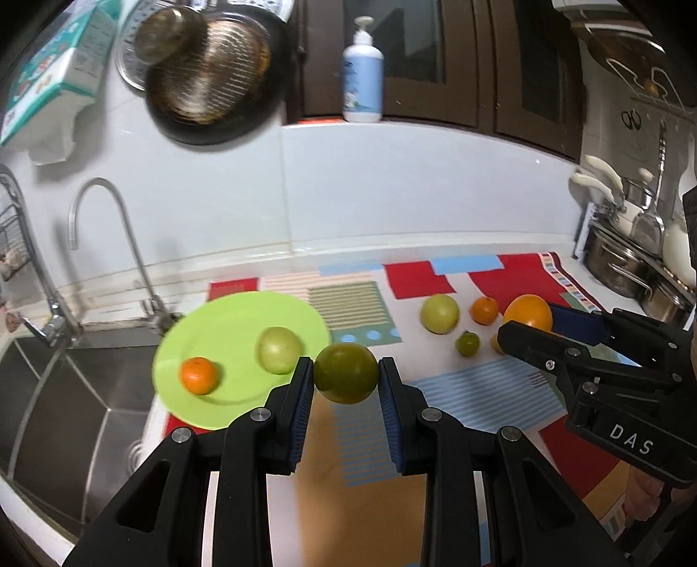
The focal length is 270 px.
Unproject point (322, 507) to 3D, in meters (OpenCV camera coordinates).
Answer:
(-0.018, 0.167, 0.164)

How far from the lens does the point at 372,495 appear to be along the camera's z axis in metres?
0.173

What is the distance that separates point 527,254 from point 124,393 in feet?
2.553

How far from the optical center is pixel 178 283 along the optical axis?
16.16 inches

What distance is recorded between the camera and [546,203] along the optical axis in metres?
0.454

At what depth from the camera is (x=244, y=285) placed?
0.410m

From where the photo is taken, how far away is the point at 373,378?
0.377ft

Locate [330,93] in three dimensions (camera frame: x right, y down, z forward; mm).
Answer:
(-24, -337, 352)

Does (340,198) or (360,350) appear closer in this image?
(360,350)

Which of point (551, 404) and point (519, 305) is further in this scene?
point (551, 404)

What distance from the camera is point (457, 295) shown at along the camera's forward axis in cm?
40.0

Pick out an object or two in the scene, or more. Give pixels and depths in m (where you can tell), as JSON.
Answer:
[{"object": "pump bottle", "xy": [362, 73], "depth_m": 0.292}, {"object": "faucet", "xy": [128, 230], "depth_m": 0.263}, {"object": "pale green fruit", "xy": [279, 350], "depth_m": 0.257}, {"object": "pan", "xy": [214, 73]}, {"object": "steel sink", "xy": [57, 392]}, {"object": "lime-green plate", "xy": [217, 322], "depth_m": 0.339}]

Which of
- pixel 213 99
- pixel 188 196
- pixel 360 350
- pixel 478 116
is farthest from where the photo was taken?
pixel 478 116

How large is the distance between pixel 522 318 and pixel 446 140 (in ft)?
1.187

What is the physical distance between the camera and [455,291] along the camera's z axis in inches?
16.12

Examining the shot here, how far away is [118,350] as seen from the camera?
324mm

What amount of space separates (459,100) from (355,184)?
285 millimetres

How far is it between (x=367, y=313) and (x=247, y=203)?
247 mm
